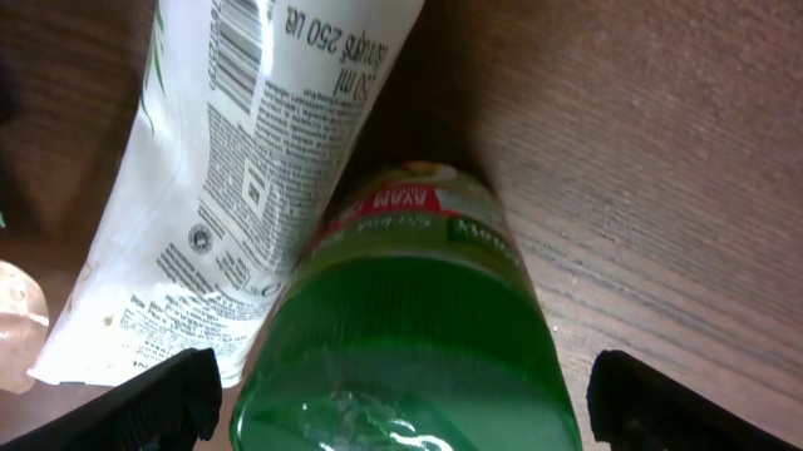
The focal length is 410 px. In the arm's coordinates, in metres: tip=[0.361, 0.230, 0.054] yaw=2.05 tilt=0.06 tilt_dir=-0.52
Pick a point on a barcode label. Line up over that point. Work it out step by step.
Barcode label: pixel (239, 49)
Spot straight below the gripper: (407, 244)
Offset right in the picture ≈ -0.032 m
Offset up in the picture ≈ 0.068 m
Picture right, in the arm's axes = (cos(yaw), sin(yaw)) = (cos(2.05), sin(2.05)) = (-0.461, 0.887)
Picture up, in the arm's axes = (-sin(yaw), cos(yaw)) = (-0.887, -0.461)
Move = offset right * picture right + offset up * picture up = -0.032 * (-0.461, 0.887) + 0.068 * (-0.887, -0.461) = (-0.046, -0.060) m
Target = tip + move = (0.361, 0.230) + (-0.046, -0.060) = (0.315, 0.170) m
Length of the move = sqrt((-0.046)^2 + (-0.060)^2) = 0.076 m
Lined up already (within 0.02 m)? 0.076 >= 0.02, so no
